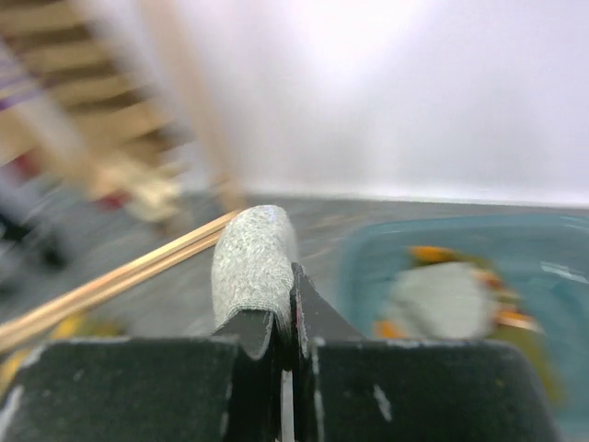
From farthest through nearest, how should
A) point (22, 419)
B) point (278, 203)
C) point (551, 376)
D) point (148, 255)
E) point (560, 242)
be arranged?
point (278, 203) > point (148, 255) > point (560, 242) > point (551, 376) > point (22, 419)

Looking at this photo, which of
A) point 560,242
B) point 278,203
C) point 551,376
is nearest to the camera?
point 551,376

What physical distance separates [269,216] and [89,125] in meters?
0.234

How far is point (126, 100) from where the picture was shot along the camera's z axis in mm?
300

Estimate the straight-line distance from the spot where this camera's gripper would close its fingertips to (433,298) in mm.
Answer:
330

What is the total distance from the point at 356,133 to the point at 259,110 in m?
0.155

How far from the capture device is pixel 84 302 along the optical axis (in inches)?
21.52

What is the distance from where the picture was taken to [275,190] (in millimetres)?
678

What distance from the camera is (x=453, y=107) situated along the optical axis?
49.6 cm

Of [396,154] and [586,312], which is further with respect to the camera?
[396,154]

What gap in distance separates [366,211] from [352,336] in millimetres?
549

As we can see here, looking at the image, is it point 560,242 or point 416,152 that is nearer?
point 560,242

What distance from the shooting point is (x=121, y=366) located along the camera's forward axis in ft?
0.106

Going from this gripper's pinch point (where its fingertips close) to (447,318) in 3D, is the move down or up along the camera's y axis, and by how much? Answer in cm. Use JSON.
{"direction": "down", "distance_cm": 8.9}

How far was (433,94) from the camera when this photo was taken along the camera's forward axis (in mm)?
489

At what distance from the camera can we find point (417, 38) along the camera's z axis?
0.440 m

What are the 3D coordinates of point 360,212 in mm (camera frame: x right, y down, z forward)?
(115, -17, 614)

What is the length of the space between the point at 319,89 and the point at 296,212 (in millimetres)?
212

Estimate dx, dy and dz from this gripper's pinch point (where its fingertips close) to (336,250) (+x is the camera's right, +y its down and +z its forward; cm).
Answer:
(7.0, 2.5, 41.9)

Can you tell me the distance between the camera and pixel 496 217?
0.477 m

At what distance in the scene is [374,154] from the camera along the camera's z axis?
0.584 m

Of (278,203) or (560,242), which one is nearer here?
(560,242)

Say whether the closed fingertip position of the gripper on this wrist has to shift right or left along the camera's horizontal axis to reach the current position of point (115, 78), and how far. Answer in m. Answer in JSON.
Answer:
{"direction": "left", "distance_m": 0.142}

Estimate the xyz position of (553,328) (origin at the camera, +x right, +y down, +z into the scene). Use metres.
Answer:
(0.327, 0.133, 0.446)

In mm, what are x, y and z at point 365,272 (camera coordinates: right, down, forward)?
(103, 70, 506)

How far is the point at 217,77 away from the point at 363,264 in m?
0.348

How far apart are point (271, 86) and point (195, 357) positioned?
0.542 meters
